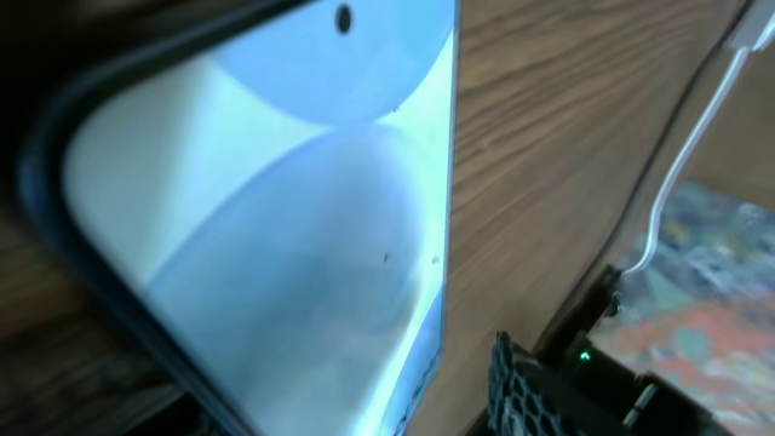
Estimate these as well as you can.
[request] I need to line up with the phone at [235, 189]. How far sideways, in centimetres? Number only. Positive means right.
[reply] -2.2
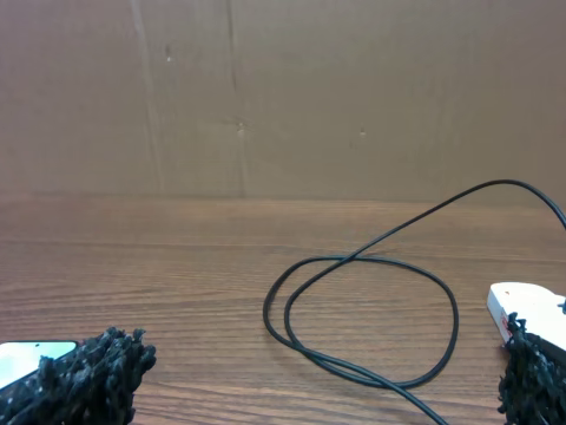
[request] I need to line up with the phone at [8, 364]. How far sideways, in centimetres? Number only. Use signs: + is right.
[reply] -26.7
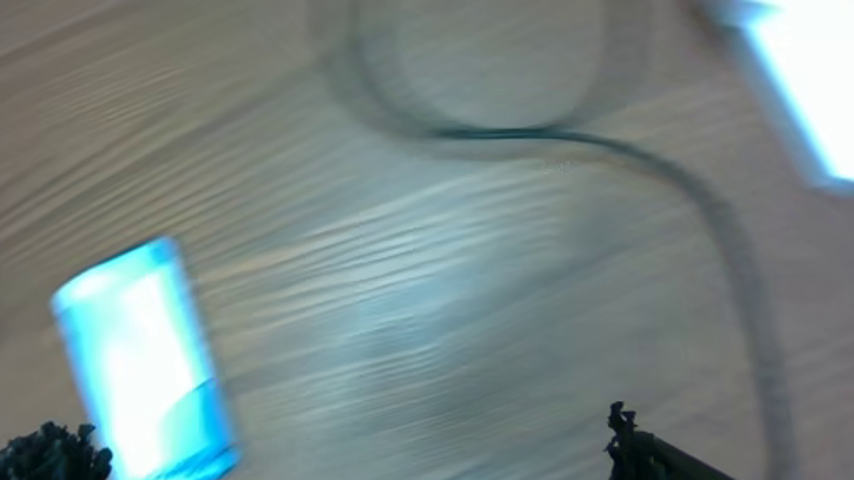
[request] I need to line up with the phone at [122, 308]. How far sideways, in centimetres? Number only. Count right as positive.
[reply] -15.5
